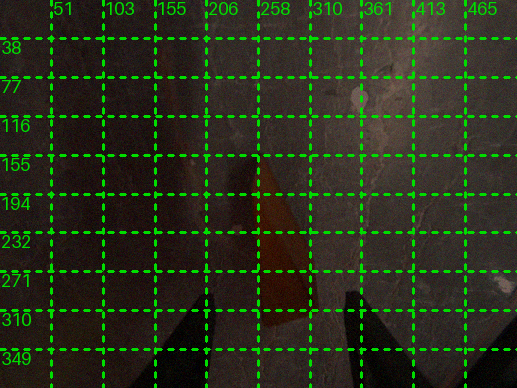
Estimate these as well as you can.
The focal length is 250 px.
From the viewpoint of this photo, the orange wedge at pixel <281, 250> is 9 cm away.
